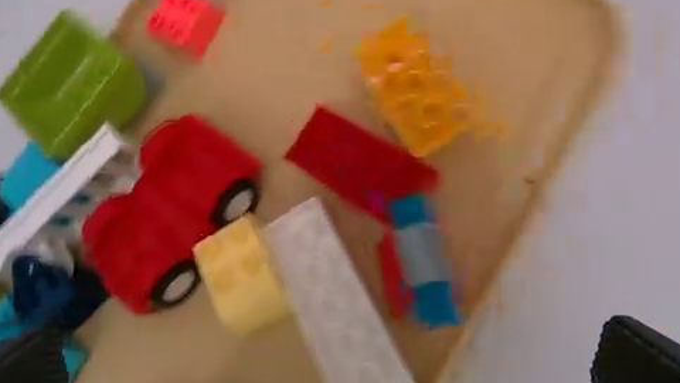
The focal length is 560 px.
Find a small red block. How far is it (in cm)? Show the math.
Position in the image: (189, 20)
Opposite edges: (157, 5), (214, 34)
Span in the image = √((214 − 157)² + (34 − 5)²) = 64 px
True span ≈ 3.7 cm
Depth = focal length × true span ÷ span in the image = 560 × 3.7 ÷ 64 = 32.4 cm
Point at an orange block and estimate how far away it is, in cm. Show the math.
Position in the image: (414, 90)
Opposite edges: (379, 116), (451, 68)
Span in the image = √((451 − 379)² + (116 − 68)²) = 87 px
True span ≈ 3.9 cm
Depth = focal length × true span ÷ span in the image = 560 × 3.9 ÷ 87 = 25.1 cm
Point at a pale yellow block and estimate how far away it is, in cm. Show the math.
Position in the image: (240, 274)
Opposite edges: (220, 229), (263, 327)
Span in the image = √((263 − 220)² + (327 − 229)²) = 107 px
True span ≈ 4.9 cm
Depth = focal length × true span ÷ span in the image = 560 × 4.9 ÷ 107 = 25.6 cm
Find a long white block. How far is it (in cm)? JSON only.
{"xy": [342, 315], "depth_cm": 23.3}
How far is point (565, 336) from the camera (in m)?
0.22
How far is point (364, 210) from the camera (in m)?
0.25
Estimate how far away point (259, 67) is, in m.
0.31
